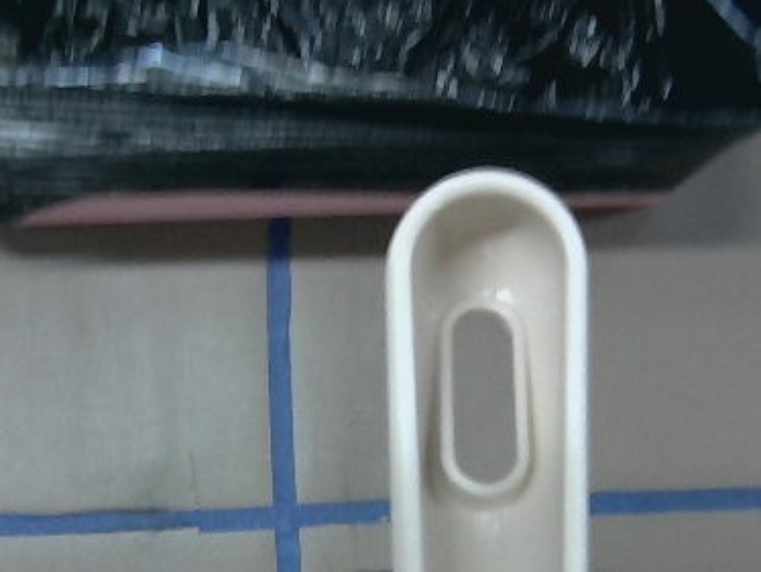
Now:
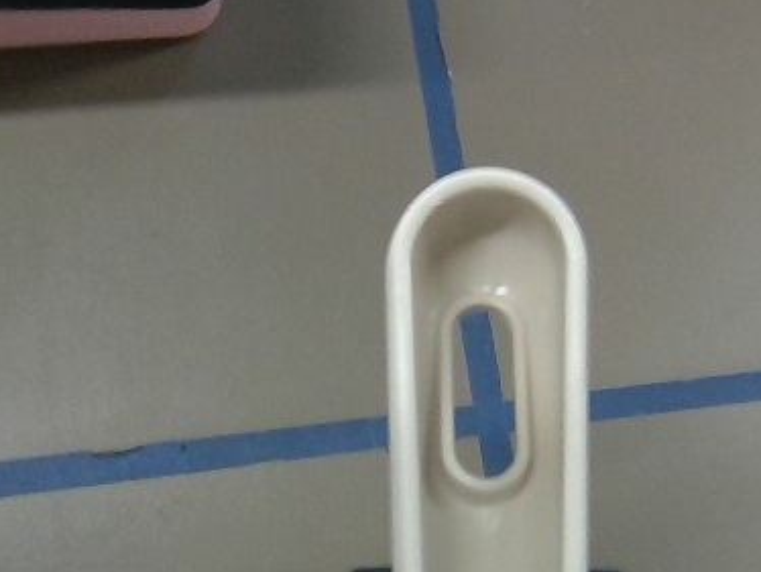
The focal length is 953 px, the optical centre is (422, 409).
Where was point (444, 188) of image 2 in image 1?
moved
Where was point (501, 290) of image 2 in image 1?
moved
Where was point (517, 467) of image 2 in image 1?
moved
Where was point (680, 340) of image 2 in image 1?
out of view
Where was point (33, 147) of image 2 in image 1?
hidden
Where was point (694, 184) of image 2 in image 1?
out of view
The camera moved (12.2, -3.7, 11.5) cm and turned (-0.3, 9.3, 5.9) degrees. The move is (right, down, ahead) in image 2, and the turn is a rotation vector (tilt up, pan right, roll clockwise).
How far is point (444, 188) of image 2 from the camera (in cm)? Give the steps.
Match in image 1: it moved, so can't triangulate
Estimated depth ≈ 14.8 cm
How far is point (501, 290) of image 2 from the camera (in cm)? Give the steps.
Match in image 1: it moved, so can't triangulate
Estimated depth ≈ 16.6 cm
